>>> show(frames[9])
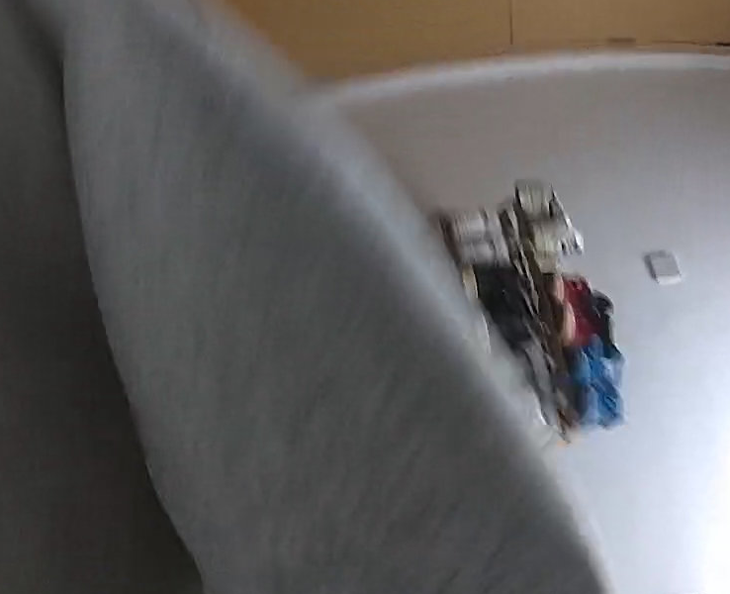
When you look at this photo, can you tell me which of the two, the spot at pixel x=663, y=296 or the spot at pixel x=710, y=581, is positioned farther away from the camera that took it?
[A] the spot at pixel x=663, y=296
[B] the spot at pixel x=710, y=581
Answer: [A] the spot at pixel x=663, y=296
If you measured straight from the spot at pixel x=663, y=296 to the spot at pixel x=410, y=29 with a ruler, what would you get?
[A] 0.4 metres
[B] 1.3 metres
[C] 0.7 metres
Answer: [B] 1.3 metres
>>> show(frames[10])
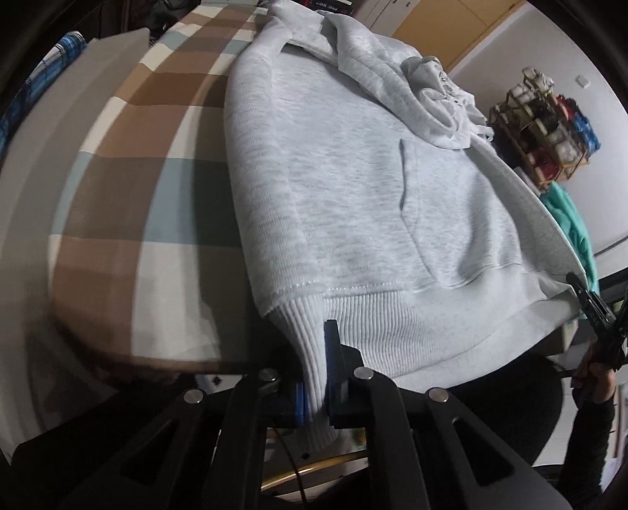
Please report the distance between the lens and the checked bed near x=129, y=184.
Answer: 0.1 metres.
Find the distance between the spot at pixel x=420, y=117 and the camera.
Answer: 0.2 metres.
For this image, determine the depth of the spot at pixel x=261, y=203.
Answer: 0.1 metres.
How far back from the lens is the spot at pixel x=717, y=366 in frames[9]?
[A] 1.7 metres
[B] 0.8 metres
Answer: [A] 1.7 metres
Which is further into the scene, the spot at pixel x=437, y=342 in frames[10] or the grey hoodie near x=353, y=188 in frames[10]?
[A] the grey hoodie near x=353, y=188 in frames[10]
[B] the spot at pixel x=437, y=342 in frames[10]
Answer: [A] the grey hoodie near x=353, y=188 in frames[10]
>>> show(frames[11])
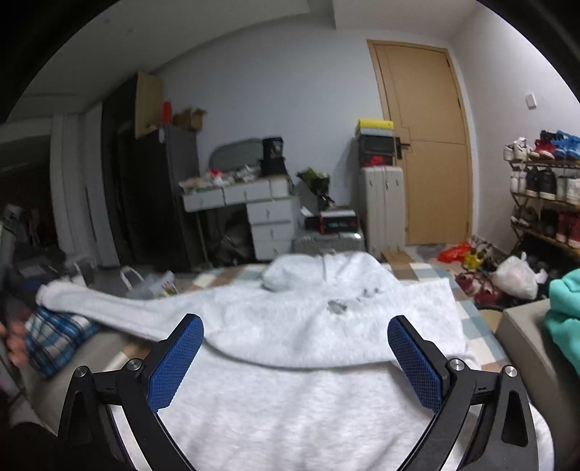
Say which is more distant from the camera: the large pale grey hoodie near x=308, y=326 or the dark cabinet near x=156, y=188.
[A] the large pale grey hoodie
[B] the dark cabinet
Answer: [B] the dark cabinet
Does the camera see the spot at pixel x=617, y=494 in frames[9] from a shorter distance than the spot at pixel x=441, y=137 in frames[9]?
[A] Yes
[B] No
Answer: [A] Yes
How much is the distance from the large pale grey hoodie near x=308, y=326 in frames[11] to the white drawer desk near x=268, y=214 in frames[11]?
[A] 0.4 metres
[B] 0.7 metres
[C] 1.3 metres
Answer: [C] 1.3 metres
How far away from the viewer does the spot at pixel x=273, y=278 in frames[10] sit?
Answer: 0.1 metres.
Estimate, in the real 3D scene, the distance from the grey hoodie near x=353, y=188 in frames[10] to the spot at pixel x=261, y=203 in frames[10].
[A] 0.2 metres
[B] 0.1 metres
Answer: [B] 0.1 metres
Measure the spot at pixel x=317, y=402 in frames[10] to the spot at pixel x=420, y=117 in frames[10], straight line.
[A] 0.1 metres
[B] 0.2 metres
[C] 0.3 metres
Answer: [C] 0.3 metres
